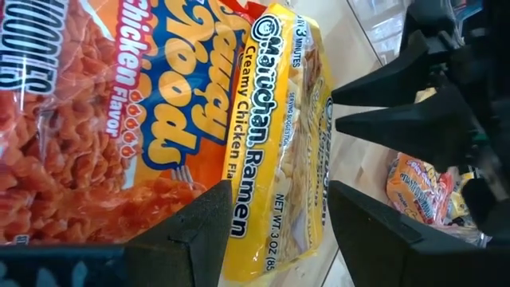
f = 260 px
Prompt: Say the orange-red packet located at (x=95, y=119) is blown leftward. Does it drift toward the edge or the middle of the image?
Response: The edge.

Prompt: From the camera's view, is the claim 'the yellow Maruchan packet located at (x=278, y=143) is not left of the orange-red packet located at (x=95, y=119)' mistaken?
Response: No.

